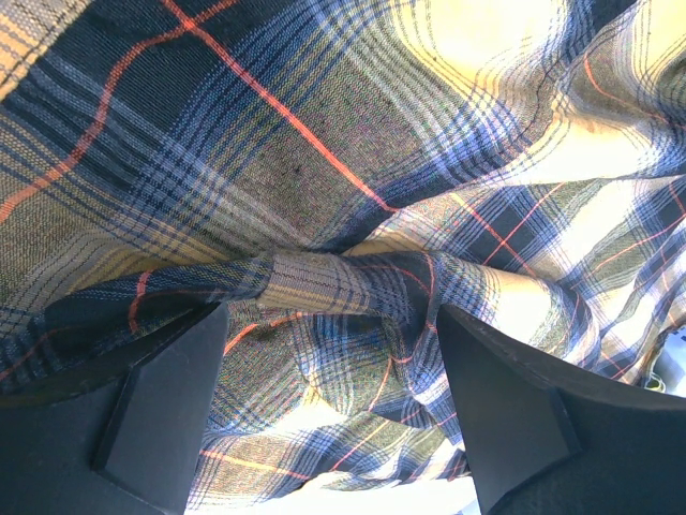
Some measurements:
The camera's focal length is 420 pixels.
depth to the spot at (561, 476) - 69 millimetres
depth to the spot at (200, 273) - 111 millimetres
depth to the spot at (93, 112) - 79 millimetres
depth to the spot at (447, 105) - 115 millimetres
depth to the spot at (163, 35) - 79 millimetres
depth to the spot at (168, 424) - 100 millimetres
